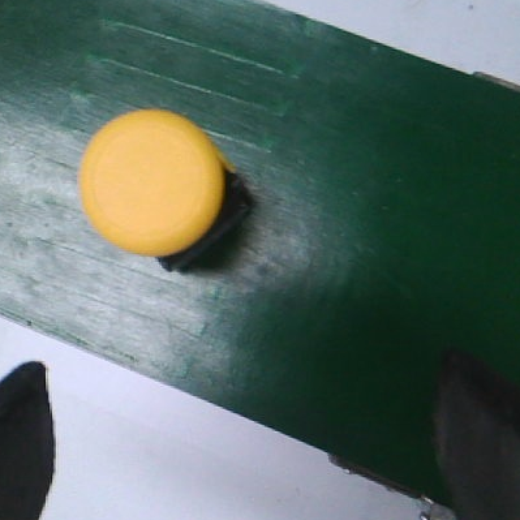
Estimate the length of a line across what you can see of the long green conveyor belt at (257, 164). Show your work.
Physical size ≈ 14.3 cm
Opposite edges: (179, 388), (308, 20)
Size in the image = √((308 - 179)² + (388 - 20)²) = 390 px
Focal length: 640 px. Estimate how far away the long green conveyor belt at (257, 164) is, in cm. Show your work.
Distance from the camera = focal length · physical size / size in the image = 640 · 14.3 / 390 = 23.5 cm
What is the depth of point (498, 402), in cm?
9.4
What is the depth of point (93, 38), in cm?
24.3
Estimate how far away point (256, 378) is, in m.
0.231
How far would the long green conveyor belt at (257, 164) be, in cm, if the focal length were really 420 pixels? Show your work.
Distance from the camera = focal length · physical size / size in the image = 420 · 14.3 / 390 = 15.4 cm
